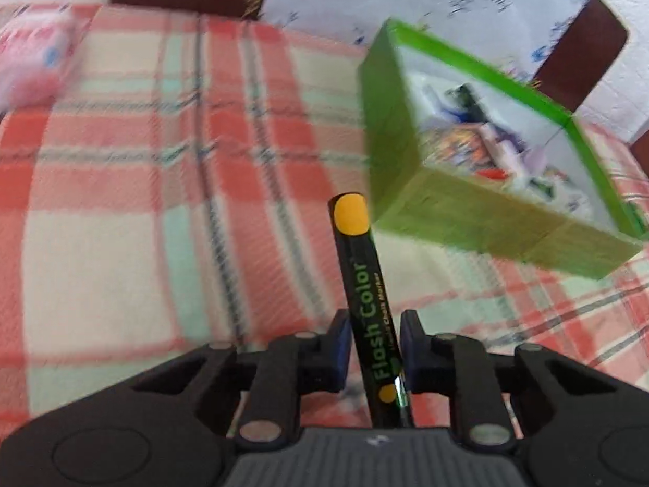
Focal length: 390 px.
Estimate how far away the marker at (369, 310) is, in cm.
13.3
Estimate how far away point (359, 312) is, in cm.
12.8
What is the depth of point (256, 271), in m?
0.19
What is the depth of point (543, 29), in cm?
53.0
